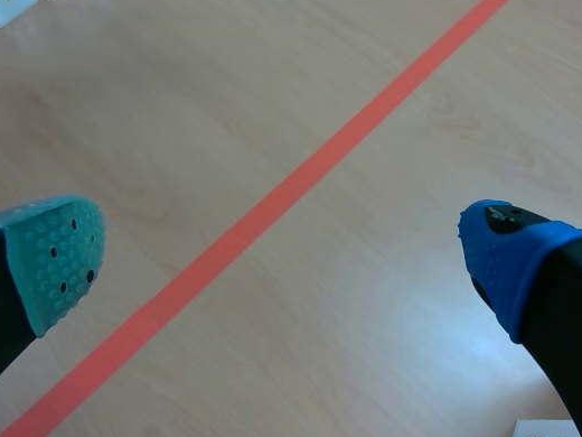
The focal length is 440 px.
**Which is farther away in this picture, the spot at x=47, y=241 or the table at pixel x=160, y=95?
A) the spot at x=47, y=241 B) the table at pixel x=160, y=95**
B

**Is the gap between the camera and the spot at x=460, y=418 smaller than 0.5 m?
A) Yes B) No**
A

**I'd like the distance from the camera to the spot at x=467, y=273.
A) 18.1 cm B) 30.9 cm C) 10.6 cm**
B

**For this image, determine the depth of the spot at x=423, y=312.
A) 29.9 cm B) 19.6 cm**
A

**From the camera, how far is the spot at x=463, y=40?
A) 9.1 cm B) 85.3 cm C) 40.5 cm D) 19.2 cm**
C

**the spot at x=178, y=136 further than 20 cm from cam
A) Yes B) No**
A

